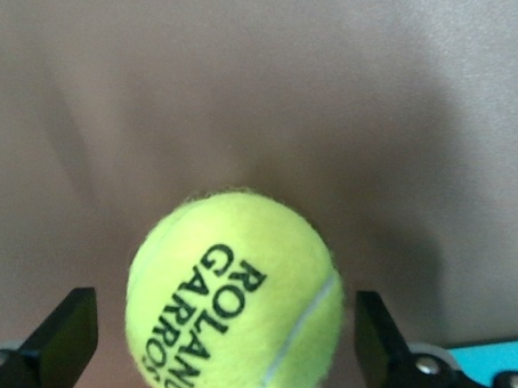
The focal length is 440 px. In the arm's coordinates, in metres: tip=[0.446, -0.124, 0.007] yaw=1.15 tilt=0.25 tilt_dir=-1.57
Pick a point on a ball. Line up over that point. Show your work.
Ball: at (235, 309)
Going straight down, the gripper lands at: (230, 301)
Error right in the image ≈ 0.013 m
Error up in the image ≈ 0.023 m
Image right, in the arm's axes = (cos(yaw), sin(yaw)) = (cos(1.15), sin(1.15)) = (0.408, 0.913)
Image up, in the arm's axes = (-sin(yaw), cos(yaw)) = (-0.913, 0.408)
Move = error right × image right + error up × image up = 0.013 × (0.408, 0.913) + 0.023 × (-0.913, 0.408) = (-0.016, 0.021) m
Goal = tip + move = (0.446, -0.124) + (-0.016, 0.021) = (0.430, -0.103) m
Distance to move = √((-0.016)² + 0.021²) = 0.026 m
Lined up before the move (within 0.02 m)? 0.026 ≥ 0.02, so no
